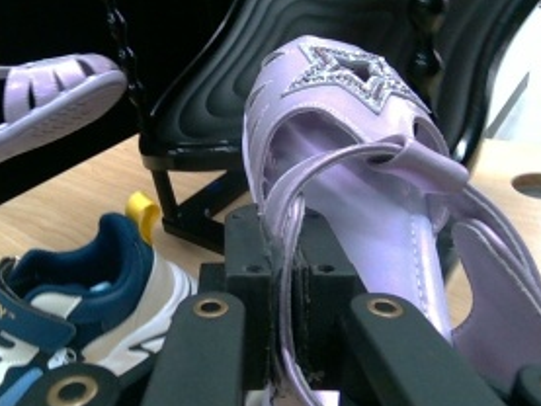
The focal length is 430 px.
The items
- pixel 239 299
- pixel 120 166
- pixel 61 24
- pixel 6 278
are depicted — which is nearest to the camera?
pixel 239 299

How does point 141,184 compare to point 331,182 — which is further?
point 141,184

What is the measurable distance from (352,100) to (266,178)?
3.5 centimetres

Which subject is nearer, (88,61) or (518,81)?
(88,61)

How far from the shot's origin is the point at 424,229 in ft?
0.441

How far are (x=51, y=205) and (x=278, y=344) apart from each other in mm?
520

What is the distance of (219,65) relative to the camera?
16.28 inches

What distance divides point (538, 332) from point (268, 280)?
2.45 inches

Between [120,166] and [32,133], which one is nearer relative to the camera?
[32,133]

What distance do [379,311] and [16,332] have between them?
236 millimetres

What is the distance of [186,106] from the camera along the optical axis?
1.307 ft

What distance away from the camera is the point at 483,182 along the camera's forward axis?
17.38 inches

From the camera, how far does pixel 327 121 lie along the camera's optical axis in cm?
12.4

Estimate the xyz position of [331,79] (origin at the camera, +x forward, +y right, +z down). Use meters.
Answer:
(0.131, 0.018, -0.037)

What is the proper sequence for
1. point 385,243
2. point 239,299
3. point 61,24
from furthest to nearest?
1. point 61,24
2. point 385,243
3. point 239,299

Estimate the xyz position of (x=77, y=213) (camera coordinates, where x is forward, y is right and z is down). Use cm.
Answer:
(49.2, -23.3, 1.3)

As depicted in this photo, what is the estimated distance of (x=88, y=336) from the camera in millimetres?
251

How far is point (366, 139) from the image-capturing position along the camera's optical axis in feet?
0.369

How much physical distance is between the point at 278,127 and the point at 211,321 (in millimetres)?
76

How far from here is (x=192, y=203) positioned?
0.453m

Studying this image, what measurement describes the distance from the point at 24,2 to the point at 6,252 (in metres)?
0.886

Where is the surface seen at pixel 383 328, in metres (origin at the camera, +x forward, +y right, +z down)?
(0.067, 0.017, 0.020)

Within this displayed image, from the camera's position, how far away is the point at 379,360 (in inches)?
2.41
